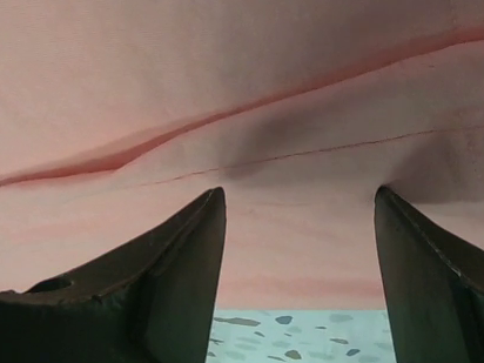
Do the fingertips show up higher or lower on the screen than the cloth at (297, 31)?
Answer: lower
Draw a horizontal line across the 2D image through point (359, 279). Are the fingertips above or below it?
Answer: above
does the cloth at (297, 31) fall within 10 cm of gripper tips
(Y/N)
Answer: Y
